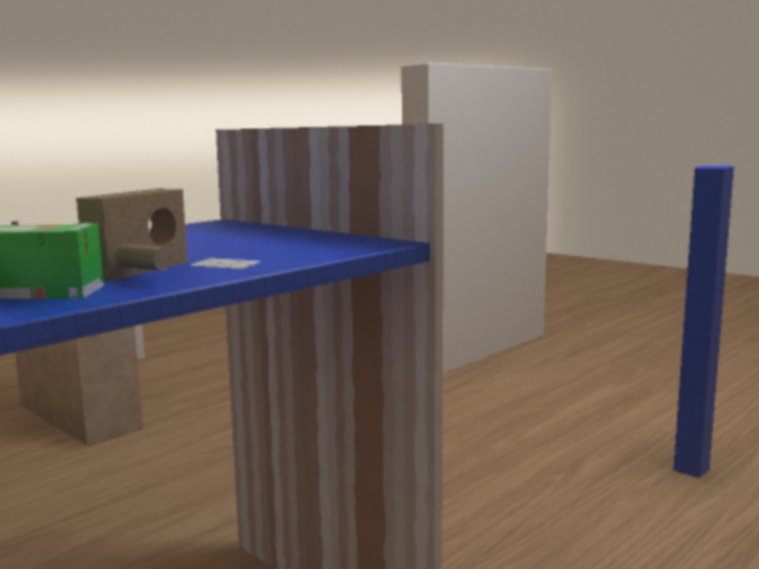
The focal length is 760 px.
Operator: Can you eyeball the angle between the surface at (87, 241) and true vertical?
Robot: 0 degrees
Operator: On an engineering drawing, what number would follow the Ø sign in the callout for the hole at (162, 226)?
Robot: 5 cm
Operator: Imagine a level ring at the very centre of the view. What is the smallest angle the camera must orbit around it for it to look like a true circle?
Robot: 78 degrees
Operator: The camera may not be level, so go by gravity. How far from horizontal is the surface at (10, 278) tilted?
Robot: 90 degrees
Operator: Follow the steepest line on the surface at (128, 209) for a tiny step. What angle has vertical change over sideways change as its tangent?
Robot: 90 degrees
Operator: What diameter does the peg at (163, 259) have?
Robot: 3 cm
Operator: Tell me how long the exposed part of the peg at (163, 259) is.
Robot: 7 cm
